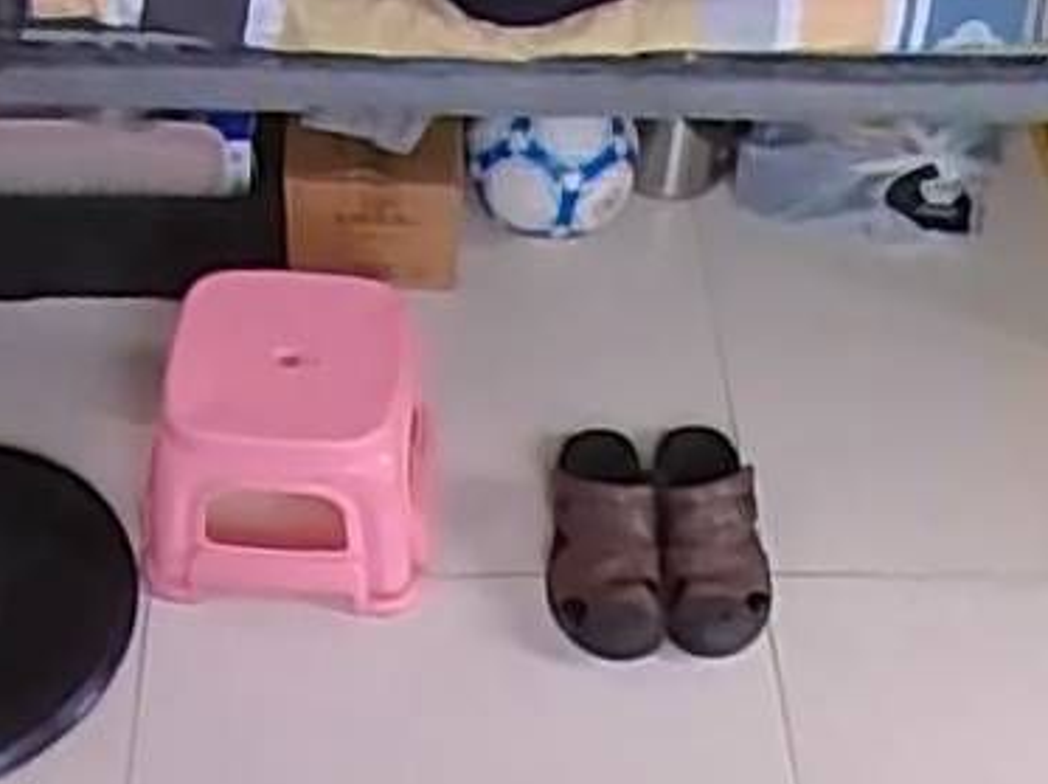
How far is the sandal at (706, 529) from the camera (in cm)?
169.4
